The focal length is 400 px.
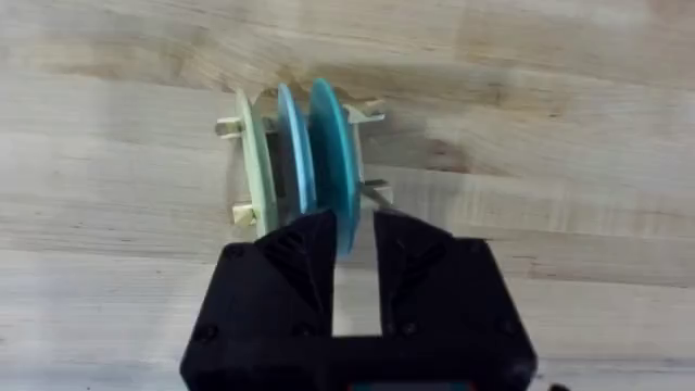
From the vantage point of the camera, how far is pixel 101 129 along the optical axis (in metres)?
0.30

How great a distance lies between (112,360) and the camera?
330mm

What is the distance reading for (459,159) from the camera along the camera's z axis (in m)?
0.34

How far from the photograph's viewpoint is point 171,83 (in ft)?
0.98

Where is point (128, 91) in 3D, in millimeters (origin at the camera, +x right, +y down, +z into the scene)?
(-167, -74, 297)

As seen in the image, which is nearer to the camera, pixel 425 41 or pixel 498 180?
pixel 425 41

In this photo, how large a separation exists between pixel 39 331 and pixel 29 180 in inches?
4.84

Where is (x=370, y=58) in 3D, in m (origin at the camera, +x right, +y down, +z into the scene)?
(0.015, -0.104, 0.314)

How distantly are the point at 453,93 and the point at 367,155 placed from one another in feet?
0.29

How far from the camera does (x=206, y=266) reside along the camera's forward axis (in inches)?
12.84

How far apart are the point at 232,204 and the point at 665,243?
1.304 feet

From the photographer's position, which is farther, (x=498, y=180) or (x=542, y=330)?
(x=542, y=330)

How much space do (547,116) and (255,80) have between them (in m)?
0.24

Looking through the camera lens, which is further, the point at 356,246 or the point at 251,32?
the point at 356,246

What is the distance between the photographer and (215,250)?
325mm

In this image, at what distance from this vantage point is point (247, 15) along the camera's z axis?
0.30m

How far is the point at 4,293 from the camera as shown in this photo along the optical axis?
310mm
